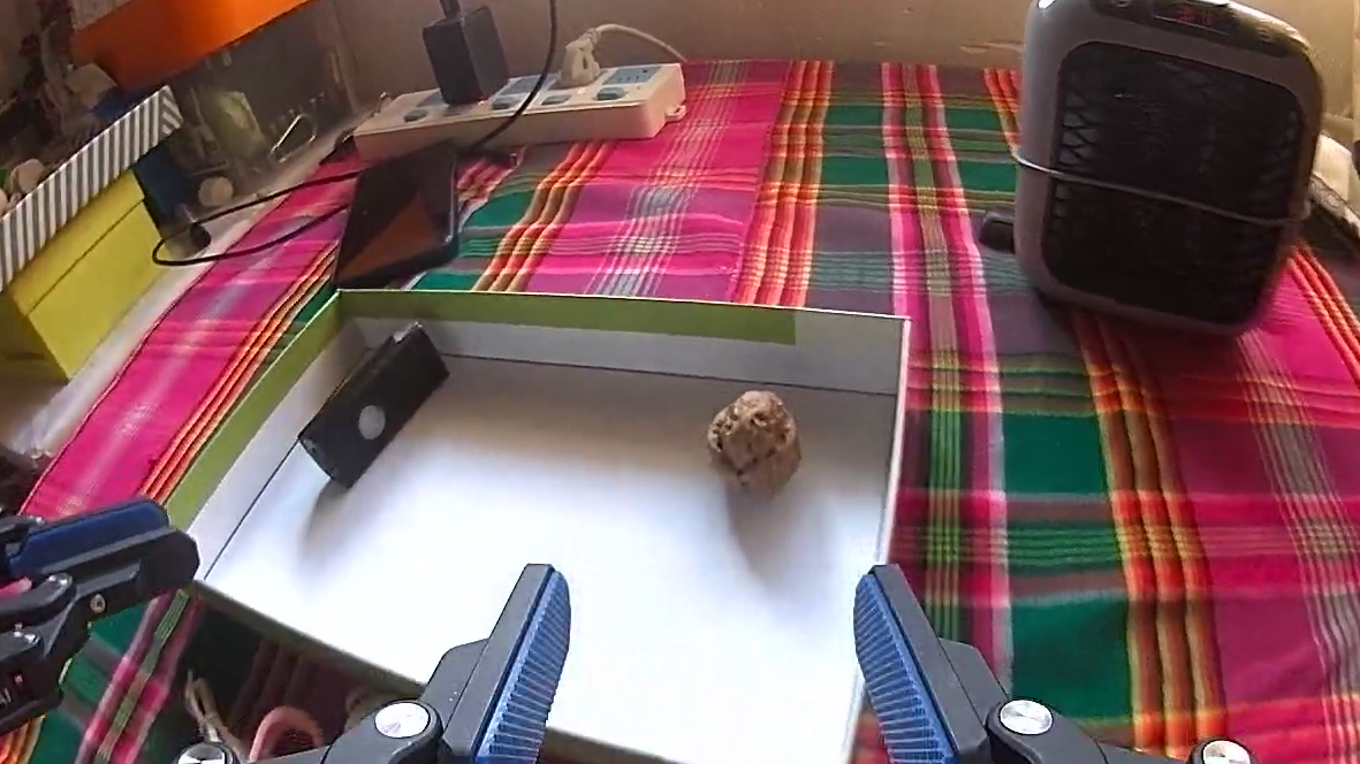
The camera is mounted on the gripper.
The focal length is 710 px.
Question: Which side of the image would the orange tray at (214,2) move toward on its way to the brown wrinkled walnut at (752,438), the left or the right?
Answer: right

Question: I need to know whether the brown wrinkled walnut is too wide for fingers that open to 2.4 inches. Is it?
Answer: no

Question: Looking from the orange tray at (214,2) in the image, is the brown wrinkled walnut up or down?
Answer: down

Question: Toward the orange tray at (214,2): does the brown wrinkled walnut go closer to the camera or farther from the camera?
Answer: farther

